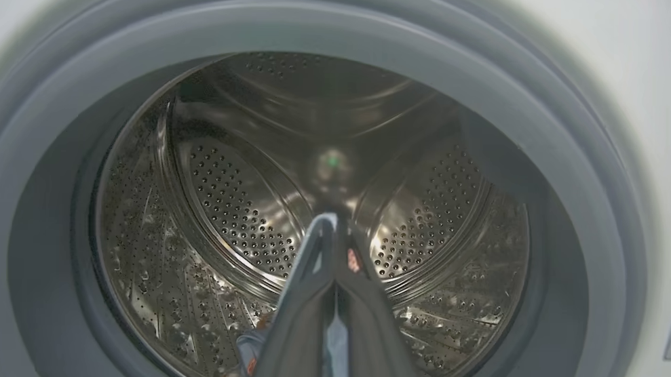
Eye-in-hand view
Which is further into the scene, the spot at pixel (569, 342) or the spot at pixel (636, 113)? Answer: the spot at pixel (569, 342)
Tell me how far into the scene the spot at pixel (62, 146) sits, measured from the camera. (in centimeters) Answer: 14.3cm
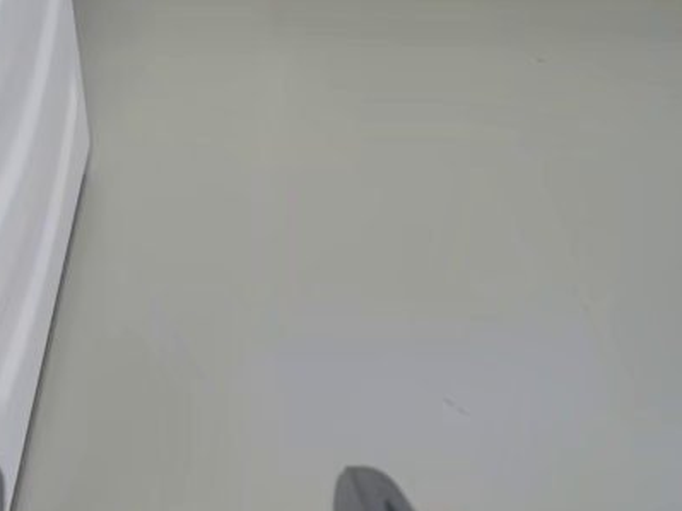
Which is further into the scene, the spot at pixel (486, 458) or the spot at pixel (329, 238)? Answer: the spot at pixel (329, 238)
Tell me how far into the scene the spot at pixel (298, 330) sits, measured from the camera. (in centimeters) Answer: 57.3cm
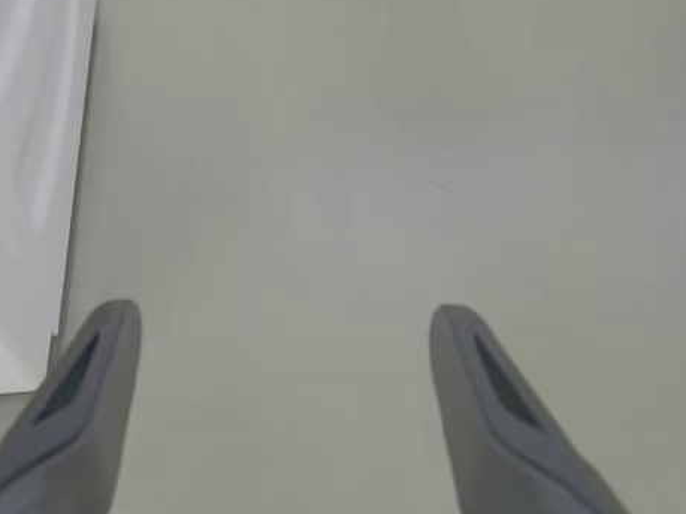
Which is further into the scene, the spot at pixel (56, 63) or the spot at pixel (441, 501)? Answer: the spot at pixel (56, 63)
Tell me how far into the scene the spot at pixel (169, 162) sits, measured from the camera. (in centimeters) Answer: 55.2cm
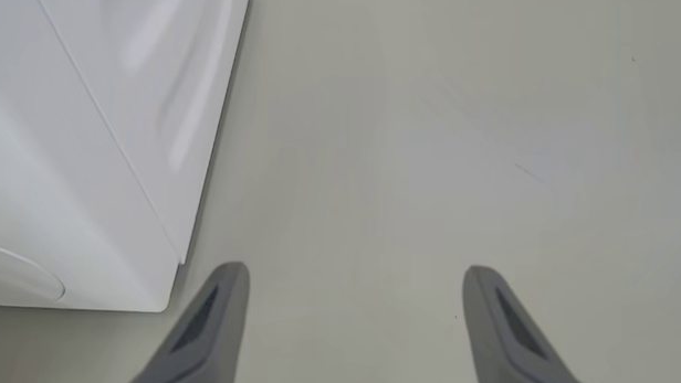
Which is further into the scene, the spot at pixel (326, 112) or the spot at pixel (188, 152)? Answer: the spot at pixel (326, 112)
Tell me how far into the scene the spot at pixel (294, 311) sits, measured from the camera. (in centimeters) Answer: 38.3cm
